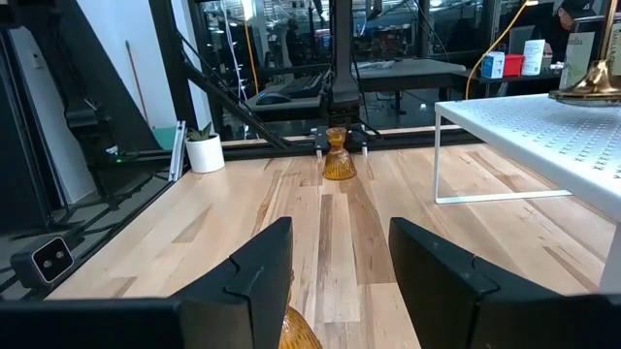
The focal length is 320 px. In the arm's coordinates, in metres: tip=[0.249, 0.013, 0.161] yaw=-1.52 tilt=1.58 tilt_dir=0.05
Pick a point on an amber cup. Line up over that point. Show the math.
Amber cup: at (298, 333)
Going straight down, the gripper lands: below the image
Gap right in the image ≈ -0.042 m
Gap up in the image ≈ 0.101 m
Image right, in the arm's axes = (cos(yaw), sin(yaw)) = (cos(-1.52), sin(-1.52)) = (0.051, -0.999)
Image up, in the arm's axes = (-sin(yaw), cos(yaw)) = (0.999, 0.051)
Move = gap right * image right + gap up * image up = -0.042 * (0.051, -0.999) + 0.101 * (0.999, 0.051) = (0.099, 0.047) m
Target = tip + move = (0.249, 0.013) + (0.099, 0.047) = (0.348, 0.060) m
Distance to move = sqrt(0.099^2 + 0.047^2) = 0.110 m
Lined up before the move (within 0.02 m)? 0.110 >= 0.02, so no
